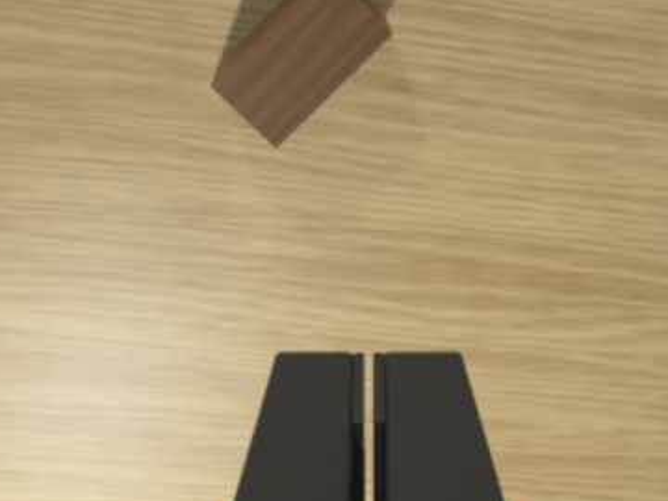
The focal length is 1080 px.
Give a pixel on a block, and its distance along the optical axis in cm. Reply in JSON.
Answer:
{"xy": [301, 52], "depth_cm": 30.3}

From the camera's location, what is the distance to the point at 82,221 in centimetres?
34.9

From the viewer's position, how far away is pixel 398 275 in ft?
1.179

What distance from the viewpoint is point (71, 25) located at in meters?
0.325

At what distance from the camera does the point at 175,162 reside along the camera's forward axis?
1.122 feet

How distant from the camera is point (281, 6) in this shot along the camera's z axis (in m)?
0.313

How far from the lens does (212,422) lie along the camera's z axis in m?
0.379

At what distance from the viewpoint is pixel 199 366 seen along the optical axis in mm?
370

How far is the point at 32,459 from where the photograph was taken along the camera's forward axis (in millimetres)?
382
